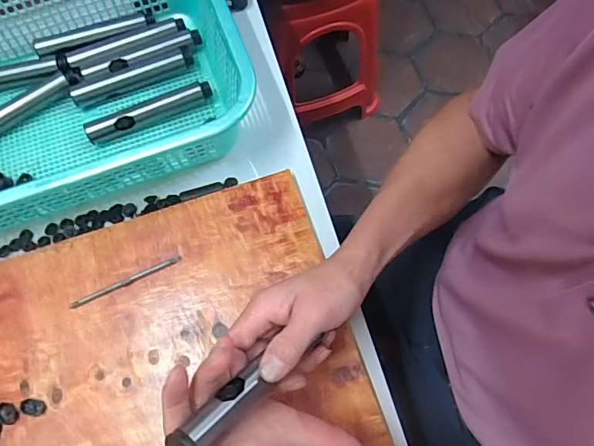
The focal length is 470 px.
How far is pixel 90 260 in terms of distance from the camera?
48.7 cm

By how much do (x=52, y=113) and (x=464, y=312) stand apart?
0.514 meters

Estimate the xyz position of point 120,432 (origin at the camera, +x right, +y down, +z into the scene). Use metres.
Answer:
(-0.160, 0.190, 0.423)

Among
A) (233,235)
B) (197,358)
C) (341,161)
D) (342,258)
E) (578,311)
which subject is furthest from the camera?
(341,161)

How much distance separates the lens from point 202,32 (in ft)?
1.912

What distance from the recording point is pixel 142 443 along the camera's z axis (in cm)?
41.8

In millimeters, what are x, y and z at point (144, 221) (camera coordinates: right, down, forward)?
(-164, -2, 501)

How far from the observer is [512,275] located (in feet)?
1.138

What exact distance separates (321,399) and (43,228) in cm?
35.3

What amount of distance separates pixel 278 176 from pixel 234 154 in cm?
6.5

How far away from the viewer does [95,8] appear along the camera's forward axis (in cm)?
58.4

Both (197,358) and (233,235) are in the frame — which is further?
(233,235)

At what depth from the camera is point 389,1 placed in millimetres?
1457

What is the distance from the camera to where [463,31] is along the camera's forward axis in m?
1.407

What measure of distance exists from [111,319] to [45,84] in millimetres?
317

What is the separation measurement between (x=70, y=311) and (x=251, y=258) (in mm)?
189

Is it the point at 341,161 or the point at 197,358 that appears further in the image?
the point at 341,161

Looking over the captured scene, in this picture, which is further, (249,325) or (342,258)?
(342,258)

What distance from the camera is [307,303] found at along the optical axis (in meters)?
0.345

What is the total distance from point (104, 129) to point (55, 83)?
0.313ft

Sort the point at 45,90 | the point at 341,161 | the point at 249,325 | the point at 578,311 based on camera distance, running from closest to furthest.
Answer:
the point at 578,311 → the point at 249,325 → the point at 45,90 → the point at 341,161

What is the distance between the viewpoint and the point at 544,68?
336 mm

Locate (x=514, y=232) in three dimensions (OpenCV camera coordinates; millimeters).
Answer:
(158, 7, 339)
